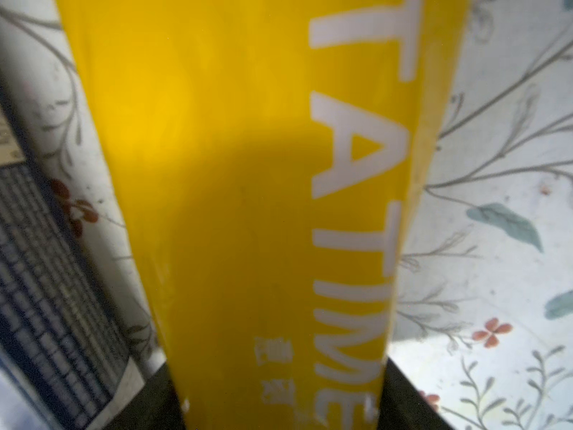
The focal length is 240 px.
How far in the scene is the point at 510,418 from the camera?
123 millimetres

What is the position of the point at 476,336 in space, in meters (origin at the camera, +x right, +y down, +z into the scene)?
(0.078, 0.047, 0.102)

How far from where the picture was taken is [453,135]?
73 mm

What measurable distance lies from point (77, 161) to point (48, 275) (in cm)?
3.1

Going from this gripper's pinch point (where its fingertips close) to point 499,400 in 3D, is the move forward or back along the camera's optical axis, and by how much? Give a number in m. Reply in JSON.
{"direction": "forward", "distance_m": 0.022}

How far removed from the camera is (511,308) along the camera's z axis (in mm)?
98

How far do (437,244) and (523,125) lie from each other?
0.041 m

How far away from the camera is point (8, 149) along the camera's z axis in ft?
0.188

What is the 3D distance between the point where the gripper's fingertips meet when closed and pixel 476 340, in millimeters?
83

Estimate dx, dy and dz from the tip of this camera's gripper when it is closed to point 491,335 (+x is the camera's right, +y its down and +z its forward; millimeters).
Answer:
(88, -2, 7)

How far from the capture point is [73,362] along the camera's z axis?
2.63 inches

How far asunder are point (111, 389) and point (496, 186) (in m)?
0.138

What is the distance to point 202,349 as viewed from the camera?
6.3cm

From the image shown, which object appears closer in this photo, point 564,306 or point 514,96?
point 514,96

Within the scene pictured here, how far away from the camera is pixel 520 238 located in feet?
0.284

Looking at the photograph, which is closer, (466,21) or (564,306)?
(466,21)

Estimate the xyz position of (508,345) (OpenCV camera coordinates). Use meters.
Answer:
(0.093, 0.051, 0.105)

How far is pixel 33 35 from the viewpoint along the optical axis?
0.189ft

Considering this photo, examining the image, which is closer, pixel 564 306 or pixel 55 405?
pixel 55 405

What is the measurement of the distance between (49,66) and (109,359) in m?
0.083

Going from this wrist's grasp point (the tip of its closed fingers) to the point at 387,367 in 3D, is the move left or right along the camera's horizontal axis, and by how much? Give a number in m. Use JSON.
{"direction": "right", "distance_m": 0.034}

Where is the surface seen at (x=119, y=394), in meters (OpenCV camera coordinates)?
(-0.056, 0.056, 0.080)

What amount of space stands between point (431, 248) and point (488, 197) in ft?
0.076

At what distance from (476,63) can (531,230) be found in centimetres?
5.8

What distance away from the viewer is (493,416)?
0.122 m
